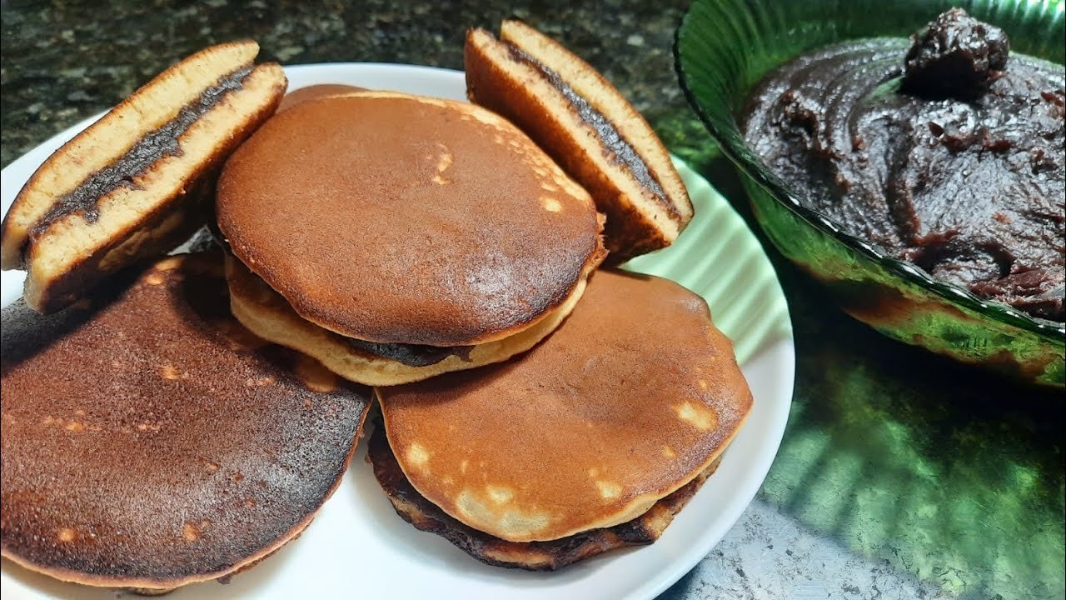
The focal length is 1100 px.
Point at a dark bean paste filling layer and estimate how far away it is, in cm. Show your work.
Location: (140, 155)
Endpoints: (31, 234), (253, 67)
Size in the image = √((253 - 31)² + (234 - 67)²) = 278 px
True size ≈ 6.7 cm
Depth = focal length × true size / size in the image = 1100 × 6.7 / 278 = 26.5 cm
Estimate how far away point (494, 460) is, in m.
0.28
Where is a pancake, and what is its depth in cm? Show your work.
Location: (406, 220)
Endpoints: (221, 185), (601, 255)
Size in the image = √((601 - 221)² + (255 - 185)²) = 386 px
True size ≈ 10.2 cm
Depth = focal length × true size / size in the image = 1100 × 10.2 / 386 = 29.1 cm
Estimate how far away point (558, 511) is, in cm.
27.6
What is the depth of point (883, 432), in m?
0.35
